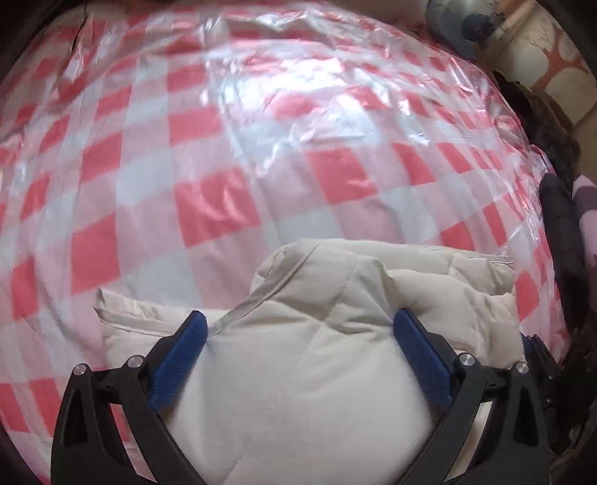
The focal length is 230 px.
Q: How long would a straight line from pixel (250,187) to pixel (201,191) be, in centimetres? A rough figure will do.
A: approximately 4 cm
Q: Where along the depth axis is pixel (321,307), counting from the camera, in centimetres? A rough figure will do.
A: approximately 13 cm
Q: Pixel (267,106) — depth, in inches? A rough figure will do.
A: approximately 9 in
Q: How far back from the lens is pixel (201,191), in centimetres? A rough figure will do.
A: approximately 18 cm
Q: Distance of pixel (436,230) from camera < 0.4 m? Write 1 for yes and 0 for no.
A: 1
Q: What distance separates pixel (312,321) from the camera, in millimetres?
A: approximately 132 mm
